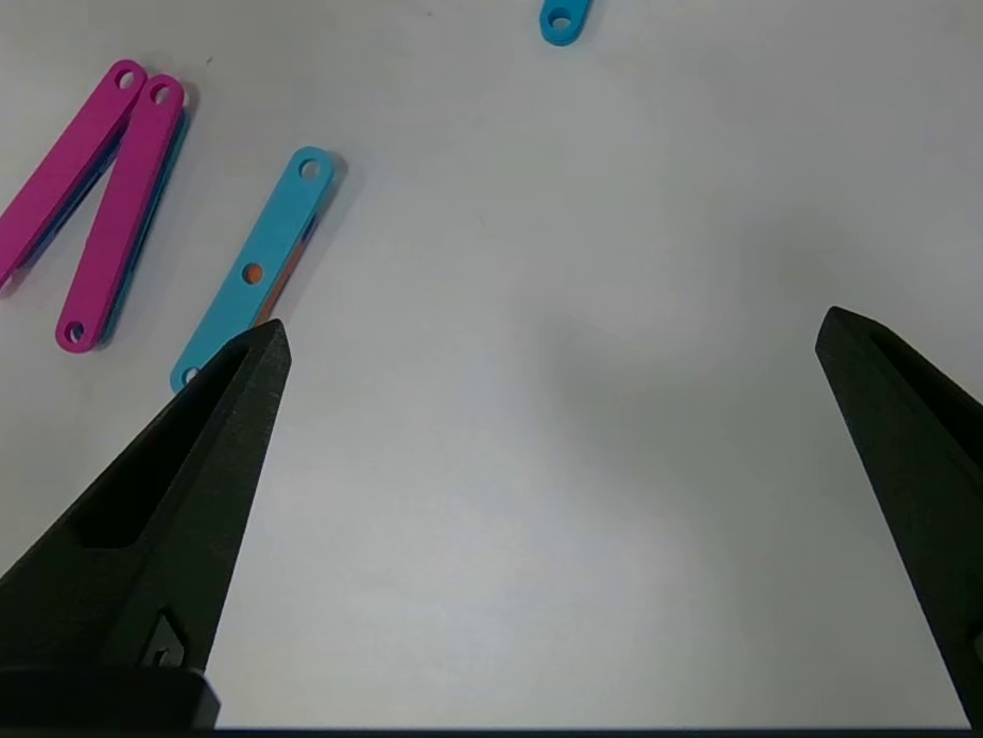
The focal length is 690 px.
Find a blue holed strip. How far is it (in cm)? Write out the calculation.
Position in the image: (182, 125)
Edge pixels: (103, 342), (187, 112)
Apparent size = √((187 − 103)² + (342 − 112)²) = 245 px
Real size ≈ 11.1 cm
Depth = focal length × real size / apparent size = 690 × 11.1 / 245 = 31.3 cm
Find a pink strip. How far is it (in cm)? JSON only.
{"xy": [68, 162], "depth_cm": 30.9}
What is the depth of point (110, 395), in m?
0.304
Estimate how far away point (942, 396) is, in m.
0.095
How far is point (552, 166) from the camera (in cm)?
28.7
